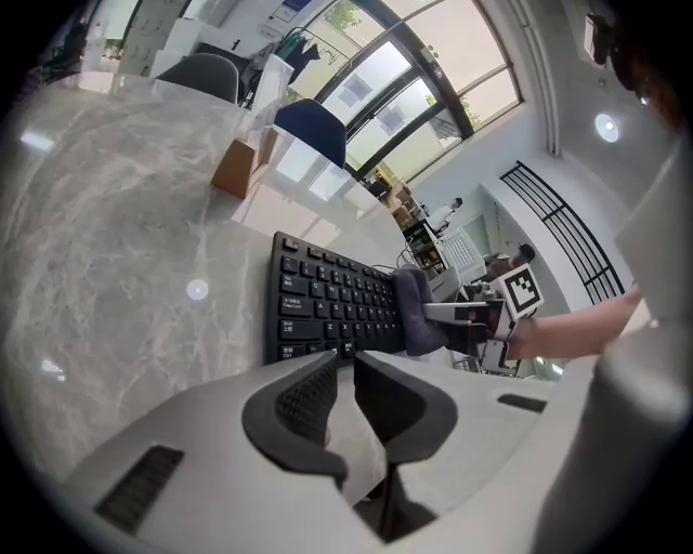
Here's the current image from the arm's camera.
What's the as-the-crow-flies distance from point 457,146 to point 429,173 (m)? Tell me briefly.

approx 0.95 metres

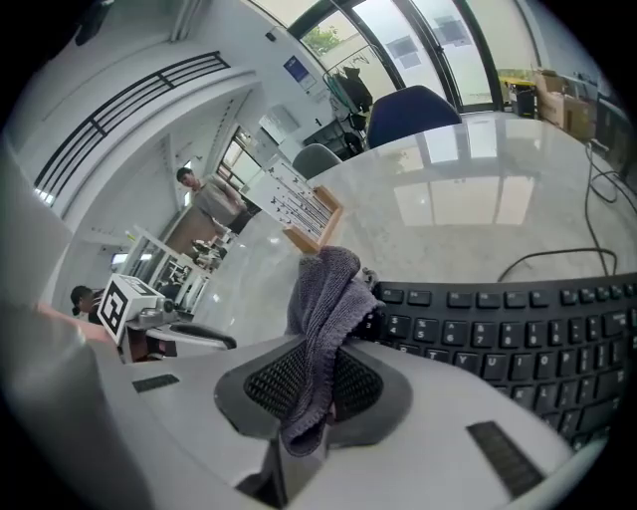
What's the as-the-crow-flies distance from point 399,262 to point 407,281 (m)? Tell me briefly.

approx 0.02 metres

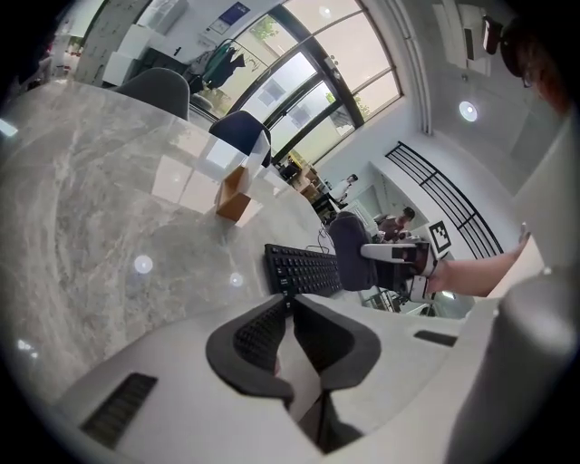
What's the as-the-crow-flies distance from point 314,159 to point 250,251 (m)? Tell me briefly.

approx 4.19 metres

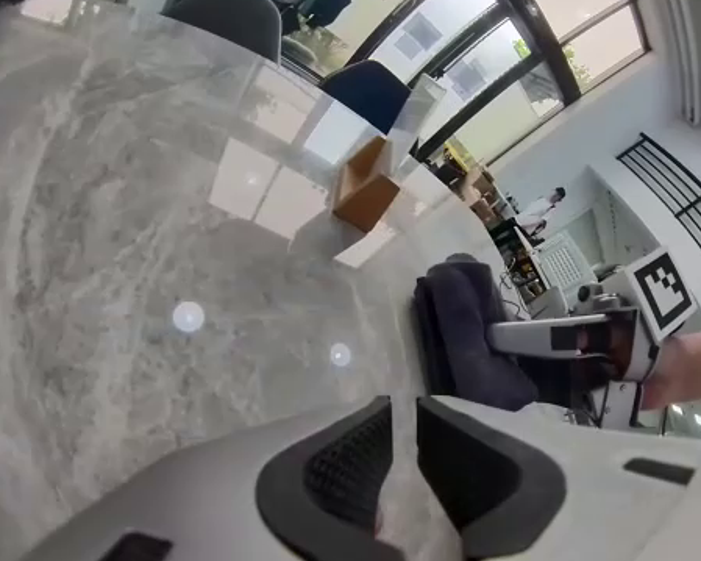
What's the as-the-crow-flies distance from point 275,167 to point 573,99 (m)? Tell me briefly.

approx 4.69 metres

